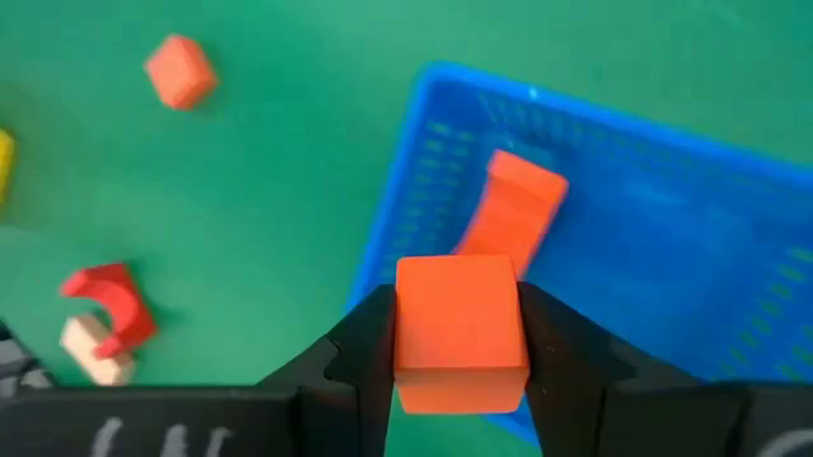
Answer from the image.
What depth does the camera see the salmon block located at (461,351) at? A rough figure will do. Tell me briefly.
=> Close to 83 millimeters.
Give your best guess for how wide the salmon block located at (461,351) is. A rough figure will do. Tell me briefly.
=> Looks like 27 millimeters.
